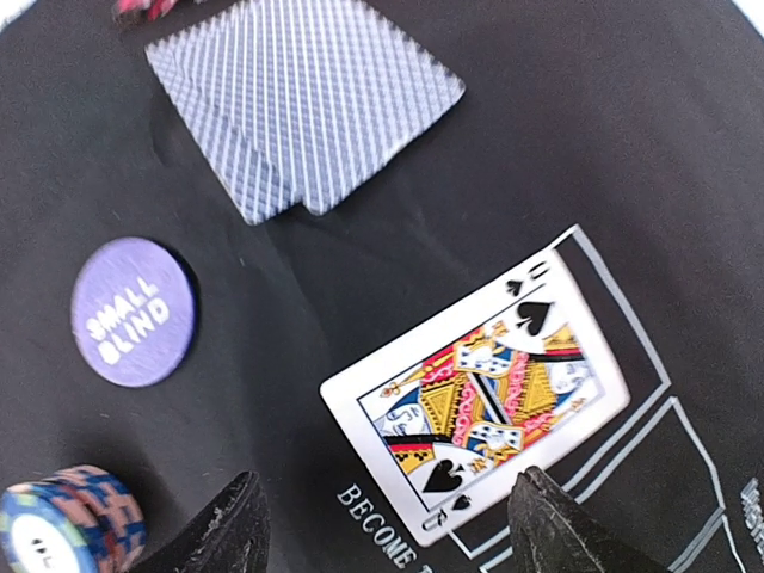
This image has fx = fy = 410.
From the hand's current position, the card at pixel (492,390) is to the right.
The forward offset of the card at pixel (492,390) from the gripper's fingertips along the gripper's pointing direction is 3.1 centimeters.
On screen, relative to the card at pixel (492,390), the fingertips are lower.
